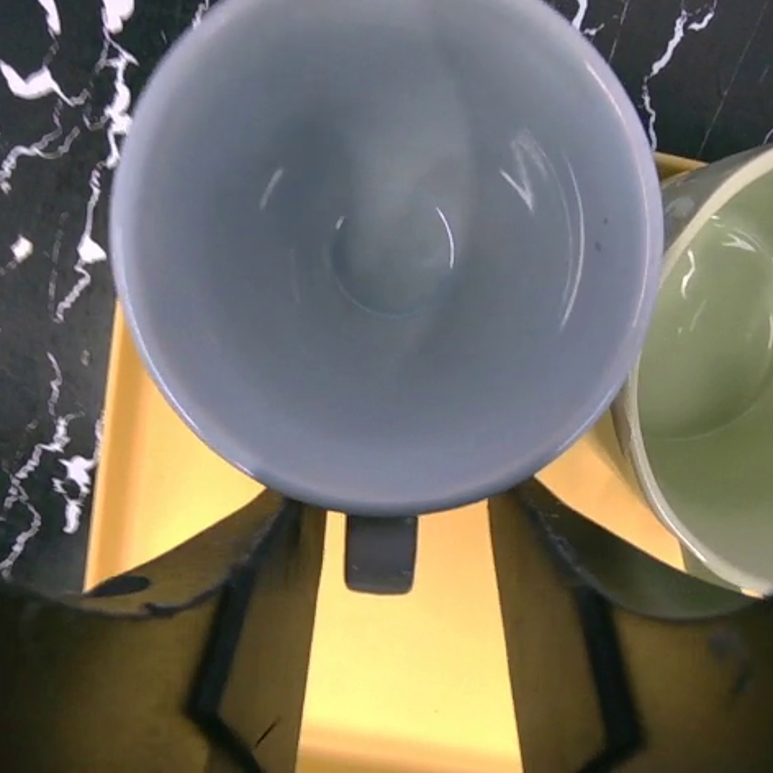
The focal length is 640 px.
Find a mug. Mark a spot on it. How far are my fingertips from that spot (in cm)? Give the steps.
Where the fingertips would meet: pixel (406, 470), depth ≈ 14.9 cm
Mug: pixel (387, 225), depth ≈ 12.8 cm
Ahead = object depth − fingertip depth = 12.8 − 14.9 = -2.1 cm
Right of the fingertips ≈ -0.4 cm
Down from the fingertips ≈ -5.2 cm
Straight-line distance = √(ahead² + right² + down²) = √((-2.1)² + (-0.4)² + (-5.2)²) = 5.6 cm
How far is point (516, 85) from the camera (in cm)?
10.1
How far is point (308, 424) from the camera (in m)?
0.11
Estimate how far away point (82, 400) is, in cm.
20.1
